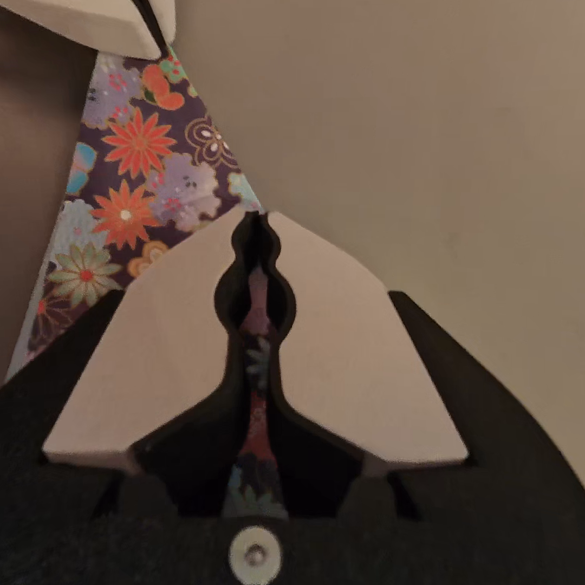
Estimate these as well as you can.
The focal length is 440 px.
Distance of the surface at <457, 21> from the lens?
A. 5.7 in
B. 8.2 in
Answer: A. 5.7 in
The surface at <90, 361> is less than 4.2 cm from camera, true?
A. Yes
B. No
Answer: B. No
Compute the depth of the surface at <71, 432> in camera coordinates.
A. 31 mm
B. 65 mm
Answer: B. 65 mm
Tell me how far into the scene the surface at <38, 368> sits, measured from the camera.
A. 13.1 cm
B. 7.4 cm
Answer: B. 7.4 cm
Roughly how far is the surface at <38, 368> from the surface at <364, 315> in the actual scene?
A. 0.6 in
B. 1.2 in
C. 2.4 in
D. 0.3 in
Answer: C. 2.4 in
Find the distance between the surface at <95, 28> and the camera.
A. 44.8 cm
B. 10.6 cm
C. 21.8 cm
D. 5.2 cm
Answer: B. 10.6 cm
